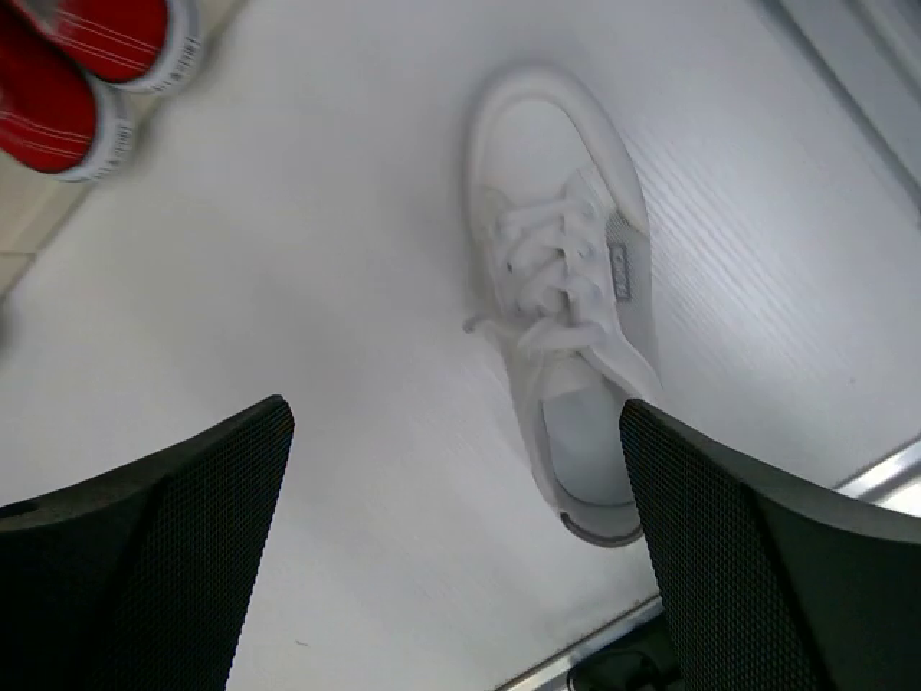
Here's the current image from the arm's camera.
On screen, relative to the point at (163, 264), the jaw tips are lower.
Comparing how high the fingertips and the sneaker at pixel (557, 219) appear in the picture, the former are lower.
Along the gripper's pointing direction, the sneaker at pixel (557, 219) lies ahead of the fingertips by 12.5 centimeters.
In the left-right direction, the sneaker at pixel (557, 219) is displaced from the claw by 4.5 centimeters right.
